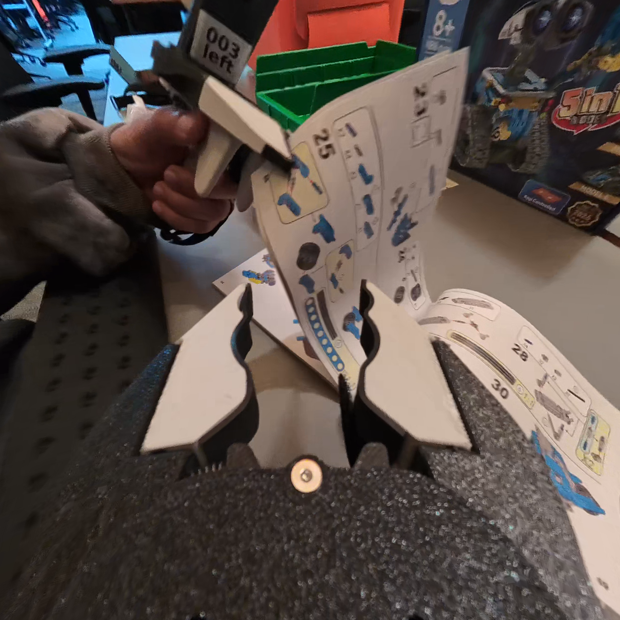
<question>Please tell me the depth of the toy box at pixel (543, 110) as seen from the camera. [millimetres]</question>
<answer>295 mm</answer>
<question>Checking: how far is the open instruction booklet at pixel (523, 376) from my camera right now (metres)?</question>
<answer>0.190 m</answer>
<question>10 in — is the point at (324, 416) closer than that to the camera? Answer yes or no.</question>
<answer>Yes</answer>
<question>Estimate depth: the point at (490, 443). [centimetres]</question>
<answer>6.1 cm</answer>
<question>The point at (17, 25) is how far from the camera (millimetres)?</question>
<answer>3471 mm</answer>
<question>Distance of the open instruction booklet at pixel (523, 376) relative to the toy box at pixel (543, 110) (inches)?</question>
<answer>12.3 in</answer>
